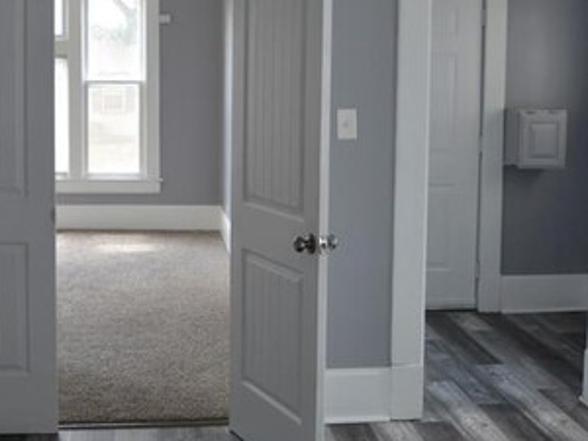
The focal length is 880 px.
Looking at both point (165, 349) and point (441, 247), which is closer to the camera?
point (165, 349)

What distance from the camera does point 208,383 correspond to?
415cm

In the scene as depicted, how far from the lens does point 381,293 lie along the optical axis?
12.2 feet

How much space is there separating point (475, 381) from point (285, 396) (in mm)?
1417

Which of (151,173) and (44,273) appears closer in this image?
(44,273)

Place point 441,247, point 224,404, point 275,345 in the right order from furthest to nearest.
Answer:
point 441,247 > point 224,404 > point 275,345

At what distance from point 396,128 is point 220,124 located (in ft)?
14.3

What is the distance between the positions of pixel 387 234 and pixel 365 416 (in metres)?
0.77

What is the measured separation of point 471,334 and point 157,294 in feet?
6.52

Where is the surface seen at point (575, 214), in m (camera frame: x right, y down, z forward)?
(1.71, -0.04, 5.50)

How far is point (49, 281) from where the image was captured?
3473 millimetres

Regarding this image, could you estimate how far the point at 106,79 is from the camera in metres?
7.72

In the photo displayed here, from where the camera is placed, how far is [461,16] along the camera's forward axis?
514 centimetres

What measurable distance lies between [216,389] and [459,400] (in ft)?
3.59

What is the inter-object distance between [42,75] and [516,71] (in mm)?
3059

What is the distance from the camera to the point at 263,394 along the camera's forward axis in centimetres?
339

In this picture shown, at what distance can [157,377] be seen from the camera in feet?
13.8

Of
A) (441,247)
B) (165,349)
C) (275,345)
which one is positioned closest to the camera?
(275,345)

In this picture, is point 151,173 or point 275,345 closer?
point 275,345

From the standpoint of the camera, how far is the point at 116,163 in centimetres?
786

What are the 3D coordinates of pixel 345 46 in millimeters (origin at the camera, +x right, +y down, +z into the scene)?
(209, -704, 3515)

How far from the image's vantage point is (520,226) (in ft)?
17.9

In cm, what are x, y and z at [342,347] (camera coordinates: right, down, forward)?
(19, 52, 372)
